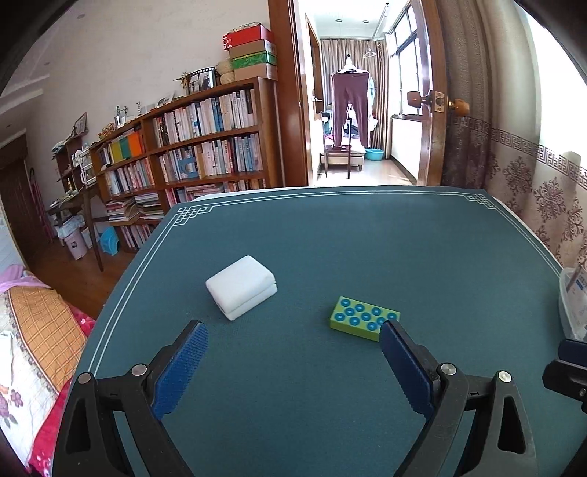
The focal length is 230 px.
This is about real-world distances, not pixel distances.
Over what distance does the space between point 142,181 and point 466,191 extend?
184.4 cm

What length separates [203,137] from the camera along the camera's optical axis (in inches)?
41.87

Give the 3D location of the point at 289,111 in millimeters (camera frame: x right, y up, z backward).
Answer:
(-35, 821, -1077)

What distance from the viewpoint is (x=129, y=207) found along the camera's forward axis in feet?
4.658

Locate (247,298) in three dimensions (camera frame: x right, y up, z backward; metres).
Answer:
(-0.046, -0.039, -0.215)

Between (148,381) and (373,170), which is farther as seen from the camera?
(373,170)

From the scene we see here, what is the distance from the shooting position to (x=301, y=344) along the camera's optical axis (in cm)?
19.3

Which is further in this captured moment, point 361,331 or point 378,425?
point 361,331

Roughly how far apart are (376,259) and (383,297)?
0.061 m

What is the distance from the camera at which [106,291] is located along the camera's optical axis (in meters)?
1.327

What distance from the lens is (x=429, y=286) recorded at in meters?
0.228

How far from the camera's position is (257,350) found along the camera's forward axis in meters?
0.190

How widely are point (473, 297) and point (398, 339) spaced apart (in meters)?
0.200

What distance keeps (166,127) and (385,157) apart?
12.426ft

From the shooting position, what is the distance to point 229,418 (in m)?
0.141

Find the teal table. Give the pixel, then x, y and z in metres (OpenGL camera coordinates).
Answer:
(330, 238), at (0.049, 0.027, -0.312)

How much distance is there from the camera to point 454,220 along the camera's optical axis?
1.081 ft

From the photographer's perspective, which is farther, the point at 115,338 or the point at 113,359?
the point at 115,338

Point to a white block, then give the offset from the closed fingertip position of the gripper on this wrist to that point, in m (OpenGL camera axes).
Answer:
(241, 286), offset (-0.052, 0.007, -0.084)
